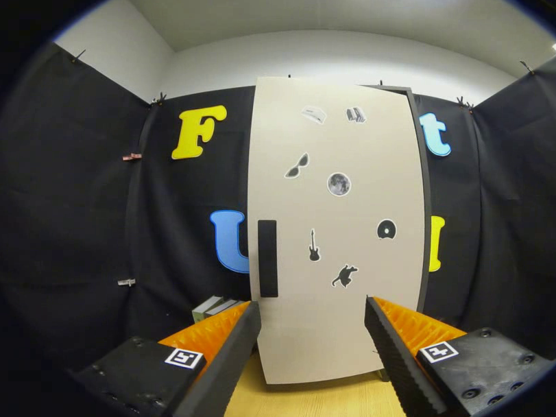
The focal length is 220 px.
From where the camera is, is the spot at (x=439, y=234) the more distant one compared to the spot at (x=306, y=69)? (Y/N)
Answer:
N
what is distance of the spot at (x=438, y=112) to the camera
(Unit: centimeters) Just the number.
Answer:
70.9
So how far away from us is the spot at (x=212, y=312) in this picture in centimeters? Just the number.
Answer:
58.1
